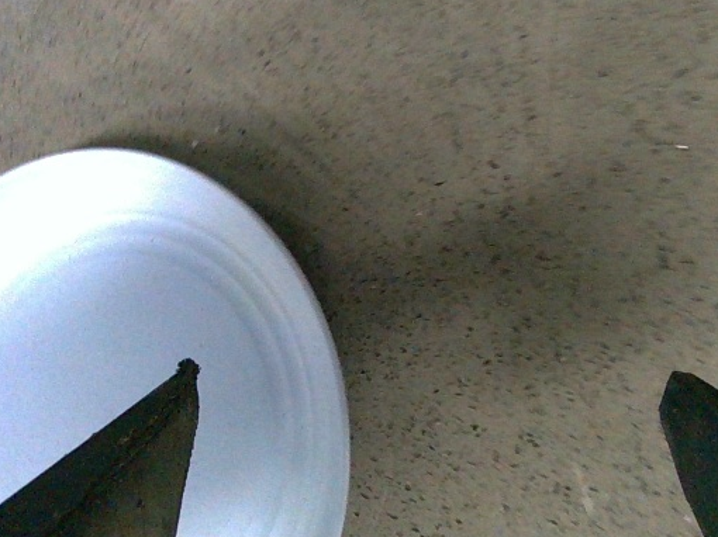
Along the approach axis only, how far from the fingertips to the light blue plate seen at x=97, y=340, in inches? About 4.1 inches.
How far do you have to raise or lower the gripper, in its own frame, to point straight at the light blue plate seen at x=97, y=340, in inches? 2.8 inches down.
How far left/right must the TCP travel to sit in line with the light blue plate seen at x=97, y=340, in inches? 4.8 inches to the left.
